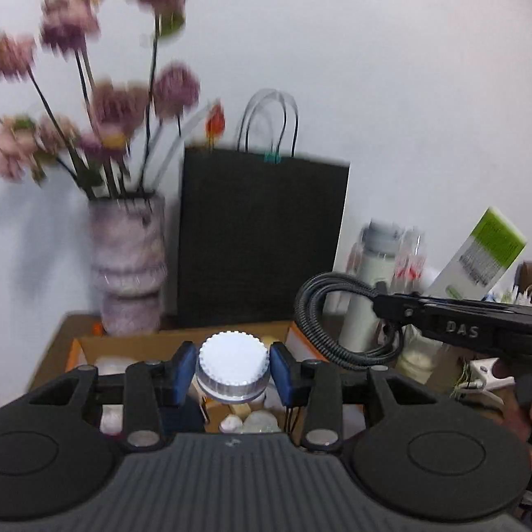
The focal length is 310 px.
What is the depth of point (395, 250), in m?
0.445
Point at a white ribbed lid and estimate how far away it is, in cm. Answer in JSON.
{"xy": [232, 362], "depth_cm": 12.9}
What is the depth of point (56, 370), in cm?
39.6
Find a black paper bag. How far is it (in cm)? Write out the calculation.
Location: (258, 237)
Endpoints: (178, 236), (337, 248)
Size in the image = sqrt((337 - 178)^2 + (248 - 236)^2) = 159 px
Real size: about 25.1 cm
Distance = focal length * real size / size in the image = 310 * 25.1 / 159 = 48.9 cm
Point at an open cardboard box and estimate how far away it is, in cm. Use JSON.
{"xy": [140, 343], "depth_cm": 40.1}
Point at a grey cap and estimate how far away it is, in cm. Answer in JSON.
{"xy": [382, 237], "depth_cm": 44.2}
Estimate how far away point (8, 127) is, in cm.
24.3
